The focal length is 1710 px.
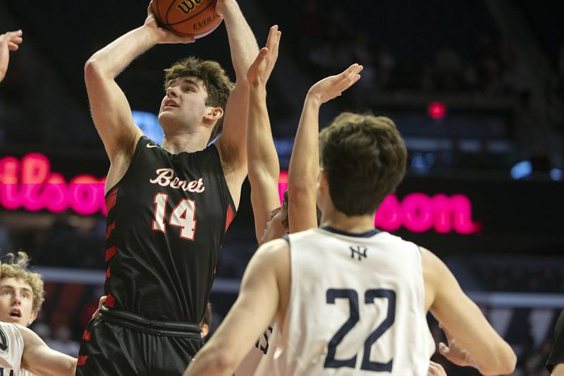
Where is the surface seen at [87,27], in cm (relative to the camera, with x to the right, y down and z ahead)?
(-361, -297, 3178)

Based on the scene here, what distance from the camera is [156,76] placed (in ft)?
99.6

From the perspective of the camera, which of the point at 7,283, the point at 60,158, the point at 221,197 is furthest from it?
the point at 60,158

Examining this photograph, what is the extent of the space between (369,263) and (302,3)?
3167 cm

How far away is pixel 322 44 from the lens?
32906 millimetres

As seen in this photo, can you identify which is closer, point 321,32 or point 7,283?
point 7,283

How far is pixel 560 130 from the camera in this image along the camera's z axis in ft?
96.3

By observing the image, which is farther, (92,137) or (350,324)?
(92,137)

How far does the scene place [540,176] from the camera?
983 inches

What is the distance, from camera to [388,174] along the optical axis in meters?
4.97

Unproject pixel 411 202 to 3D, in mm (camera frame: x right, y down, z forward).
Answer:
(1792, 195, 23687)

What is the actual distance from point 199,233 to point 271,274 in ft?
7.66

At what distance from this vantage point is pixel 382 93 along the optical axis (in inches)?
1215

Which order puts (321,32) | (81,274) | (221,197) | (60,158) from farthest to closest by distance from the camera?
(321,32) > (81,274) > (60,158) > (221,197)

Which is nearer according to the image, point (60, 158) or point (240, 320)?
point (240, 320)

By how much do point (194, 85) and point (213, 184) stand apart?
24.6 inches

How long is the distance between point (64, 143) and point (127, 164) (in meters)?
19.0

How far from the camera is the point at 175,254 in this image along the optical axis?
22.7 feet

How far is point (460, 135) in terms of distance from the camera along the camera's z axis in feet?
98.5

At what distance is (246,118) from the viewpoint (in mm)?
7656

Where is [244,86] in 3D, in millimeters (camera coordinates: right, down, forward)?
(-164, -451, 7594)

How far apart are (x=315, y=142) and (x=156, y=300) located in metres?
0.95

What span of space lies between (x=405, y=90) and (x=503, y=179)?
673 cm
